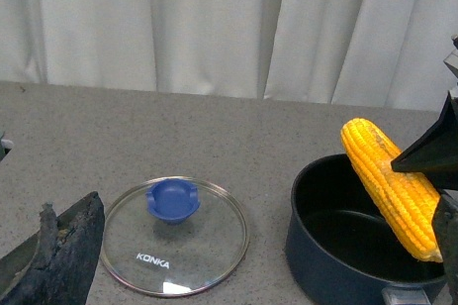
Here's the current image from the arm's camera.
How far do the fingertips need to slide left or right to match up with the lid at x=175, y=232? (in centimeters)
7.0 centimetres to the left.
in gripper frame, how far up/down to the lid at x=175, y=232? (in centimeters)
25.2 centimetres down.
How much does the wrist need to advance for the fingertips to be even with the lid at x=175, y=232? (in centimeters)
25.3 centimetres.
